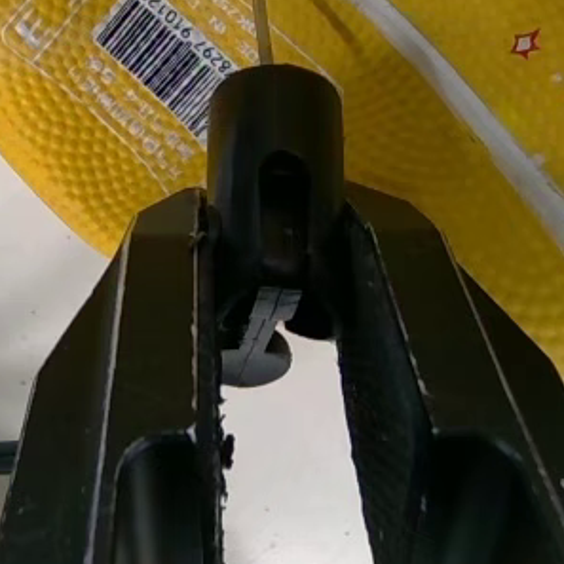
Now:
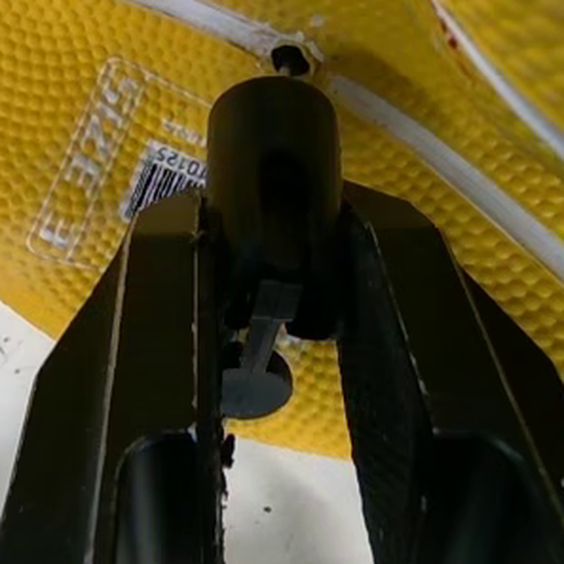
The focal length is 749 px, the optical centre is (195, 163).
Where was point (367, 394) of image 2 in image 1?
on the gripper
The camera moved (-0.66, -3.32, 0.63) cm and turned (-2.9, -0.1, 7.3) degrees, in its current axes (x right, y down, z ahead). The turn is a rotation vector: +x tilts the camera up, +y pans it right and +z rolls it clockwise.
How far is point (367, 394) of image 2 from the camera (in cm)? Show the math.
Same point in image 1: it moves with the camera, so can't triangulate
Estimated depth: about 7.9 cm
